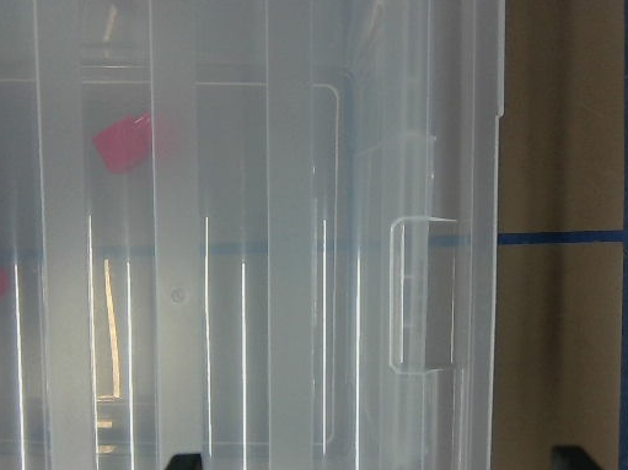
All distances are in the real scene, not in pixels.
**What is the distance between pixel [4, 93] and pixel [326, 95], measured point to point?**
~18.4 cm

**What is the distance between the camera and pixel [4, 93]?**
~33.3 cm

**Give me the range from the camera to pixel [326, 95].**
~33.1 cm

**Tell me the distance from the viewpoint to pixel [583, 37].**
~47.6 cm

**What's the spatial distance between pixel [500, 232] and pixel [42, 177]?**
~35.2 cm

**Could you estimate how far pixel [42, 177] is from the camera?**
~33.4 cm

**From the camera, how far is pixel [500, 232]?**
~48.4 cm

